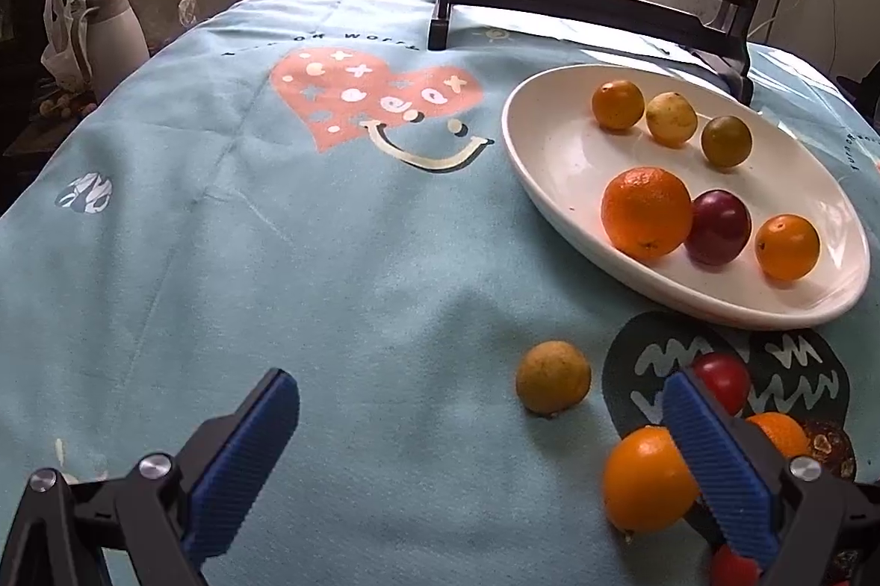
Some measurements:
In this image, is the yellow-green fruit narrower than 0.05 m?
Yep
